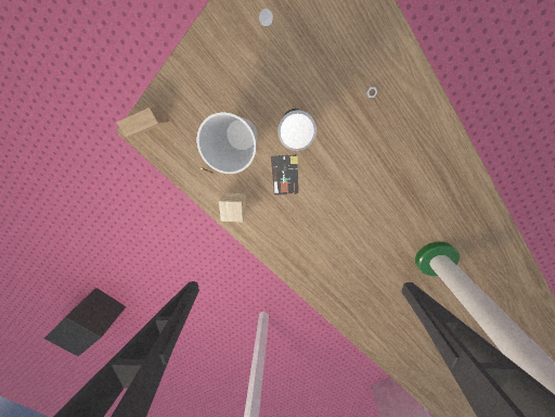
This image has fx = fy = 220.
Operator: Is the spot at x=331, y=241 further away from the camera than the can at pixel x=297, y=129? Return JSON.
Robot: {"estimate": true}
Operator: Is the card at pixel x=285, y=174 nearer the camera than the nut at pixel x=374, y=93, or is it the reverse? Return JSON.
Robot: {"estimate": "nut"}
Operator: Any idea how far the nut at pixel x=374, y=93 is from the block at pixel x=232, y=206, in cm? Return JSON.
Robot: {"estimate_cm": 33.5}
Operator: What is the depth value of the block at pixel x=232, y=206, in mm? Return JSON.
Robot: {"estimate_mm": 450}
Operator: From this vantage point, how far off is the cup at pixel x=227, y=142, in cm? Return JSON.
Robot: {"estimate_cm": 42.7}
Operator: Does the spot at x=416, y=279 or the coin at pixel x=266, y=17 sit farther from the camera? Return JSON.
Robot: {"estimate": "spot at x=416, y=279"}
